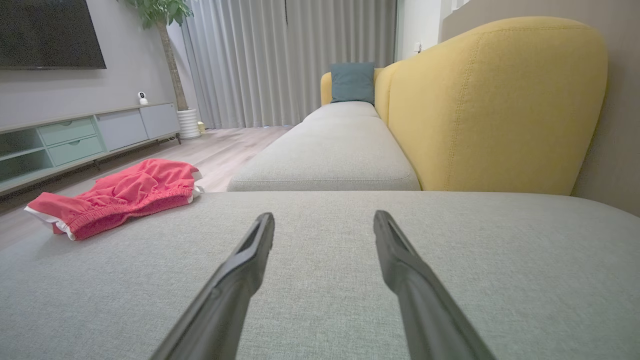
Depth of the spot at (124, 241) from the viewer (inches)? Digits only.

14.1

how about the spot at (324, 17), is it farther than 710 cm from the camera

no

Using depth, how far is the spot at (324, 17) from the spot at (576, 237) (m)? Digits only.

3.863

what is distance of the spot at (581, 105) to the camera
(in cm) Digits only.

45.6

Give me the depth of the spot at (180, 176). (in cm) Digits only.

51.8

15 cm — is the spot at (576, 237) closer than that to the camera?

no

